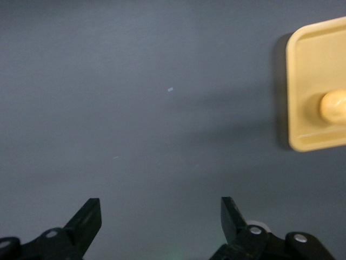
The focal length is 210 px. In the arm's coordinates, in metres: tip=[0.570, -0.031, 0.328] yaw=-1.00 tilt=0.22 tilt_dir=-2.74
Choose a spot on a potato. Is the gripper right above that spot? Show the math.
Potato: at (334, 106)
Spot straight below the gripper: (175, 114)
Error right in the image ≈ 0.323 m
Error up in the image ≈ 0.026 m
Image right, in the arm's axes = (cos(yaw), sin(yaw)) = (cos(-1.00), sin(-1.00)) = (0.540, -0.841)
Image up, in the arm's axes = (-sin(yaw), cos(yaw)) = (0.841, 0.540)
Move = error right × image right + error up × image up = 0.323 × (0.540, -0.841) + 0.026 × (0.841, 0.540) = (0.196, -0.258) m
Target = tip + move = (0.570, -0.031) + (0.196, -0.258) = (0.766, -0.289) m
Distance to move = √(0.196² + (-0.258)²) = 0.324 m
Lined up (within 0.02 m)? 0.324 ≥ 0.02, so no
